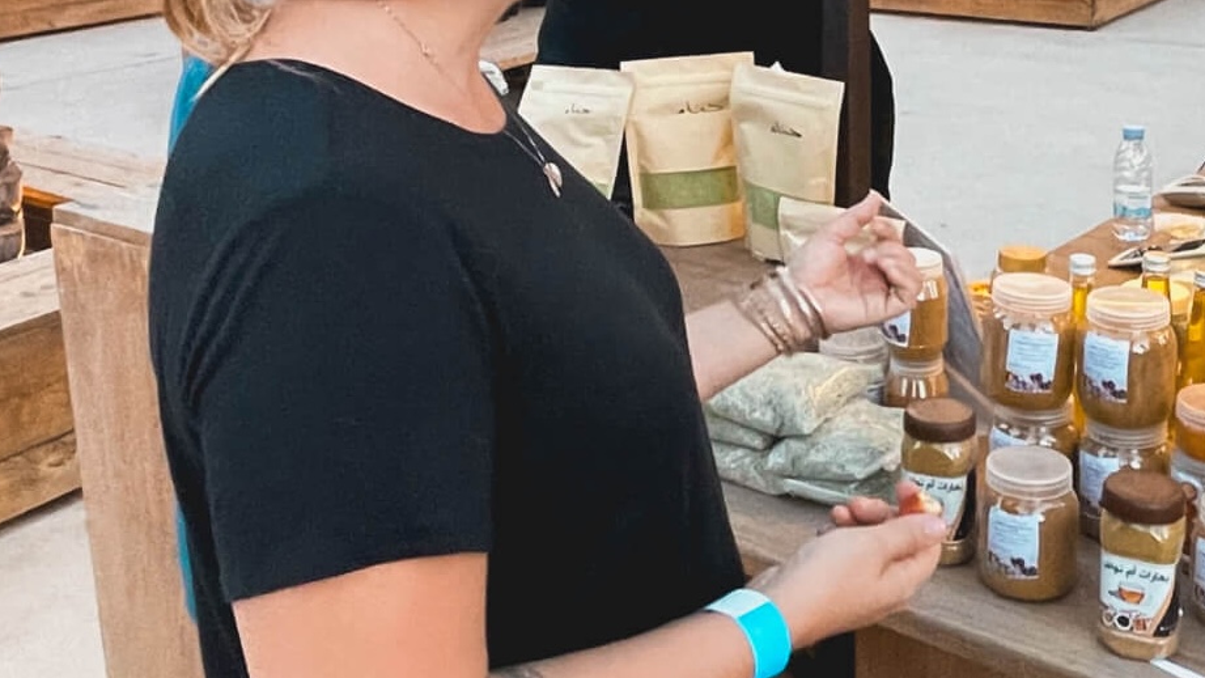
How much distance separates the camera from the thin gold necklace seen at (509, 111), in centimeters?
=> About 175.7 cm.
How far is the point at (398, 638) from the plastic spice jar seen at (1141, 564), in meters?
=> About 0.730 m.
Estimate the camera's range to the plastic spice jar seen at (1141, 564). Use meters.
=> About 1.940 m.
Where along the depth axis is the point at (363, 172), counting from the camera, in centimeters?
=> About 147.0 cm.
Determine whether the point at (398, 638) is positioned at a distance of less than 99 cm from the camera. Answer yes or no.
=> No.
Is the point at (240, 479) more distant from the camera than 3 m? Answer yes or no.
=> No.
